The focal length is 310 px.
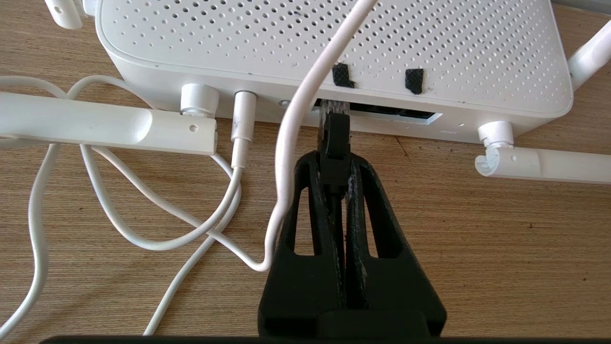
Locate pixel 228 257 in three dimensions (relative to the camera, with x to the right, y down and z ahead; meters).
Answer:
(-0.038, 0.041, 0.153)

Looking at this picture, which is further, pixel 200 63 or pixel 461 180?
pixel 461 180

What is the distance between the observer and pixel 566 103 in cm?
17.1

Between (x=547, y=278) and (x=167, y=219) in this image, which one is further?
(x=547, y=278)

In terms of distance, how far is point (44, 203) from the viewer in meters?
0.14

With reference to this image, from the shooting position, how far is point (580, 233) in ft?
0.66

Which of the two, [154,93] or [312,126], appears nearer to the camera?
[154,93]

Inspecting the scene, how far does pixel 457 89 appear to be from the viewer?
0.16m

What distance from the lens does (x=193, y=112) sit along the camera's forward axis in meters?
0.14

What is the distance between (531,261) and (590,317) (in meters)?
0.05

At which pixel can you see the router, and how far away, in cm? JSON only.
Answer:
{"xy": [238, 43], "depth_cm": 13.9}

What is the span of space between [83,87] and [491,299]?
24.8 cm

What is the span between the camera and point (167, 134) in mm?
132

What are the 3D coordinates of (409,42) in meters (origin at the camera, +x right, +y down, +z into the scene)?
(0.054, -0.069, 0.161)

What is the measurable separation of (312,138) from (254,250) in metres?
0.07

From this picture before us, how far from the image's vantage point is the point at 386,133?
0.621ft

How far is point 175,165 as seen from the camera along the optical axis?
159 millimetres

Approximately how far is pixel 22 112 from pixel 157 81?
0.05 meters

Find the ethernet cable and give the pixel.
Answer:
(337,134)
